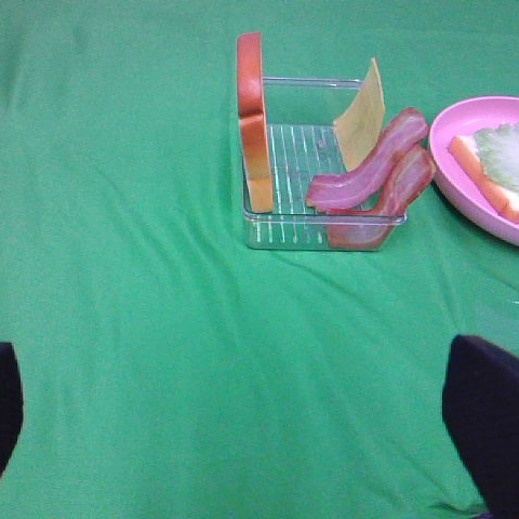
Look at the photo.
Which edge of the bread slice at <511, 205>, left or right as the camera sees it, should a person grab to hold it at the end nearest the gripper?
left
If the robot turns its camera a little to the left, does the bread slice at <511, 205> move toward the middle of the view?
no
